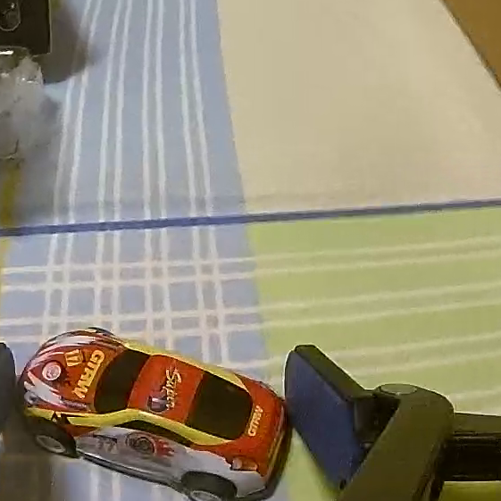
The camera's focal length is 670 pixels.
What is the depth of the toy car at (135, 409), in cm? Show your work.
Actual size ≈ 5.4 cm
Opposite edges: (24, 370), (280, 460)
Size in the image = sqrt((280 - 24)^2 + (460 - 370)^2) = 271 px
Depth = focal length * actual size / size in the image = 670 * 5.4 / 271 = 13.4 cm
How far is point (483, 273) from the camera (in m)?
0.189
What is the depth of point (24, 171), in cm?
22.7
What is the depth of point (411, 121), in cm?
24.0
